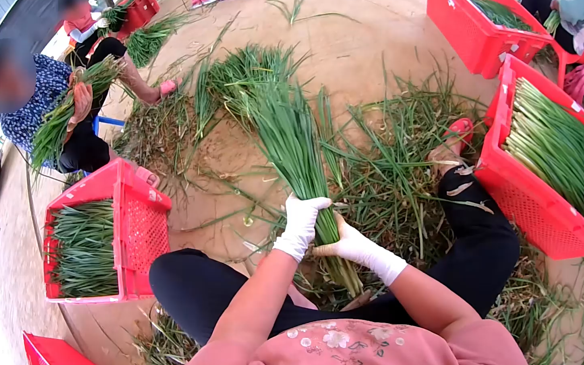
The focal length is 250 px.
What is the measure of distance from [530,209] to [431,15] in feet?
3.50

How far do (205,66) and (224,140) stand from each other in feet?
1.71

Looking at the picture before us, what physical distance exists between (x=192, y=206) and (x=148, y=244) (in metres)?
0.23

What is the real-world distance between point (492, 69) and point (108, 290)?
170.5 centimetres

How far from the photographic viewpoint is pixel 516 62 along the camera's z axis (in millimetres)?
458

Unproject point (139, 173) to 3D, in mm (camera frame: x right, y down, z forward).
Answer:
(-646, -33, 904)

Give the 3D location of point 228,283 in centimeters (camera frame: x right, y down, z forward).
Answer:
(-13.3, 21.2, 47.7)

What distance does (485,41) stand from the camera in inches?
23.60

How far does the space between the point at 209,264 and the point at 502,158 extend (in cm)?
67.4

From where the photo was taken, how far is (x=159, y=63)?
4.212ft

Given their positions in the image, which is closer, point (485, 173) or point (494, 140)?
point (494, 140)

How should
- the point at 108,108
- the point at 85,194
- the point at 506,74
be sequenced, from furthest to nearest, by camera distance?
the point at 108,108 → the point at 85,194 → the point at 506,74

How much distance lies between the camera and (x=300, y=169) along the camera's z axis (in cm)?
48.7

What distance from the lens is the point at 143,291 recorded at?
54.1cm

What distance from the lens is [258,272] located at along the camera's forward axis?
0.40 m

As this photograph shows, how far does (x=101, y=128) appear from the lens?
127.3 cm

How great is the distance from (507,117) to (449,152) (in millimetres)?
229

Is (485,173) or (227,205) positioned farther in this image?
(227,205)

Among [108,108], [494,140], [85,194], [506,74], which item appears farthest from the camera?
[108,108]

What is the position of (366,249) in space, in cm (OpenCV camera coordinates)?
(13.3, 12.2, 42.4)

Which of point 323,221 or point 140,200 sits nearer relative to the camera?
point 323,221

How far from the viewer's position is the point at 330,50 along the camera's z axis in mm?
996

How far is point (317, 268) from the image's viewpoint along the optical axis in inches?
26.62
